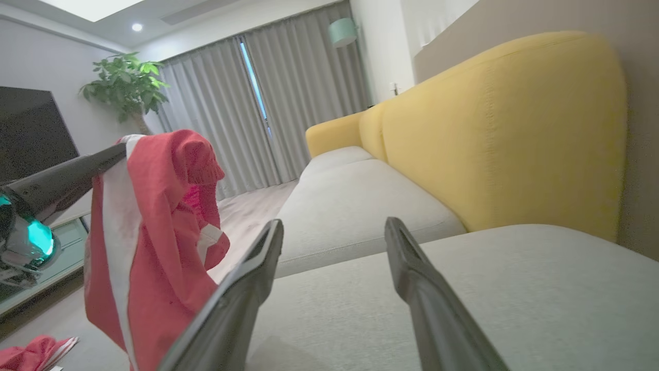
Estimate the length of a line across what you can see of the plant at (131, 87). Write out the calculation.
Physical span ≈ 77.7 cm
Opposite edges: (93, 69), (161, 102)
Span in the image = √((161 − 93)² + (102 − 69)²) = 76 px
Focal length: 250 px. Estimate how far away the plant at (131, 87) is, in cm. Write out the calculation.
Depth = focal length × physical span ÷ span in the image = 250 × 77.7 ÷ 76 = 255.6 cm
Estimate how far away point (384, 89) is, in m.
2.518
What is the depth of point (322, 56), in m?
3.276
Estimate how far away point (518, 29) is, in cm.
72.3
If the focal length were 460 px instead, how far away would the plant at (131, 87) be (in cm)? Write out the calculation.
Depth = focal length × physical span ÷ span in the image = 460 × 77.7 ÷ 76 = 470.3 cm
